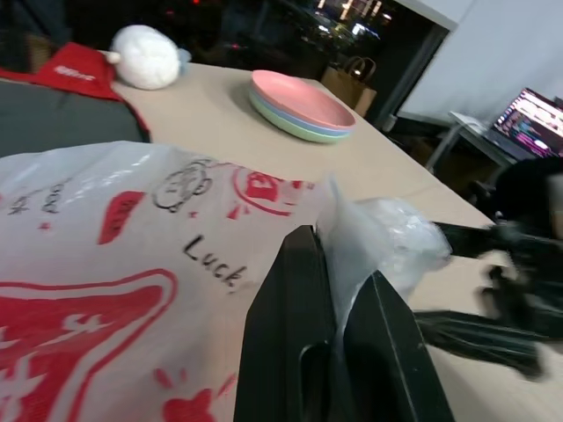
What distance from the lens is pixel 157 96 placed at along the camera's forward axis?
1.565 feet

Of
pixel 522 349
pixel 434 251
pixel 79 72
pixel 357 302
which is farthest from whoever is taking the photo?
pixel 79 72

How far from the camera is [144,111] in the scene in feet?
1.432

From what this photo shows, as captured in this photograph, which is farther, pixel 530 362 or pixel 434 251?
pixel 530 362

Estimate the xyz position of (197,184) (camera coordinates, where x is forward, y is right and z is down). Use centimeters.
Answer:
(15.6, -3.7, -1.2)

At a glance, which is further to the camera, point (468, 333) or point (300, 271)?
point (468, 333)

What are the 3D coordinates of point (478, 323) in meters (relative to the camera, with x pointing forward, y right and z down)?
(0.147, 0.084, 0.048)

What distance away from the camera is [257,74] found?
58.8cm

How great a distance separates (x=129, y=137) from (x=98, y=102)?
0.208ft

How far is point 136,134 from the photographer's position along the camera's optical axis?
373mm

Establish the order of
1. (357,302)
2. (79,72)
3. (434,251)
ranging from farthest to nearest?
(79,72) > (434,251) > (357,302)

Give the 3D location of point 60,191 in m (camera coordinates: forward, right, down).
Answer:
(0.172, -0.110, -0.010)

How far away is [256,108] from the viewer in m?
0.548

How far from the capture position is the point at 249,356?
5.9cm

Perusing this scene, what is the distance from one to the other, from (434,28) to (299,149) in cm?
95.1

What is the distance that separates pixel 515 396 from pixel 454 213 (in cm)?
34.0

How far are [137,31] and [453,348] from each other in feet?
1.604

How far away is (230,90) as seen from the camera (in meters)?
0.591

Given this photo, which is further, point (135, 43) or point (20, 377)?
point (135, 43)

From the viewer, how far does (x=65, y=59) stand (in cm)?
41.1

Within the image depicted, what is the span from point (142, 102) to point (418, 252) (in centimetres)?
44.2

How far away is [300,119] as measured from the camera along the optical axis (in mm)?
512
